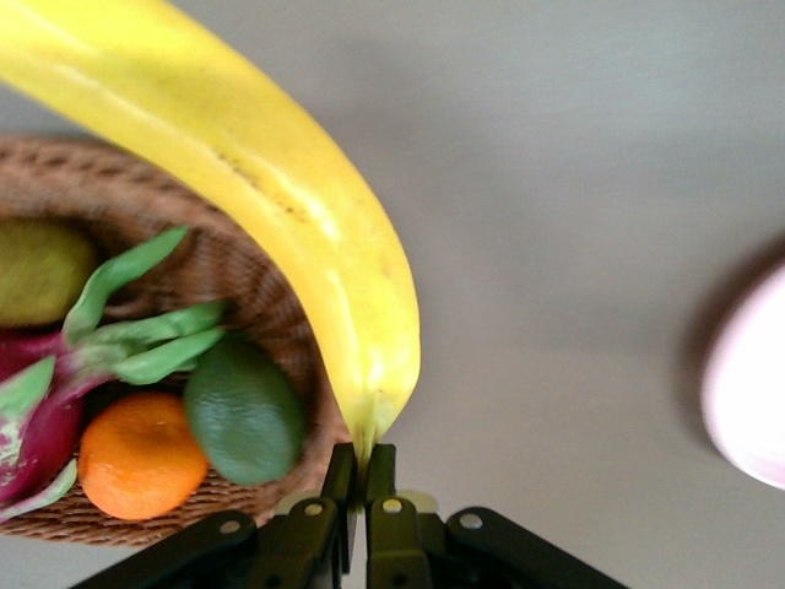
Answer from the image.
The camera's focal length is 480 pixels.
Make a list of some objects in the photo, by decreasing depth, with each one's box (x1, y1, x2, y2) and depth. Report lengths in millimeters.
- white round object: [702, 266, 785, 488]; 308 mm
- orange tangerine: [78, 391, 209, 520]; 262 mm
- green avocado: [184, 336, 307, 485]; 248 mm
- green avocado: [0, 218, 99, 328]; 235 mm
- brown wicker basket: [0, 136, 348, 547]; 227 mm

